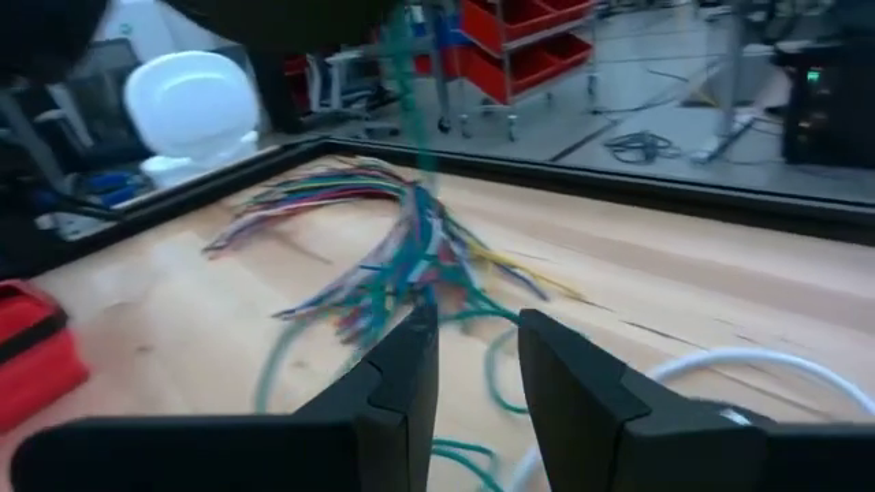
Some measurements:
Question: At what distance from the camera does the red box near 44,369 appear? No need to be exact.
Answer: The camera is 262 mm from the red box near 44,369.

Question: Horizontal alignment with the red box near 44,369 requires moving which way, left or right?
Answer: The red box near 44,369? left.

Question: Looking at the wrist camera feed, what's the up/down separation between the red box near 44,369 and the gripper's pointing line? No need to be exact.
Answer: Nudge it 105 mm down.

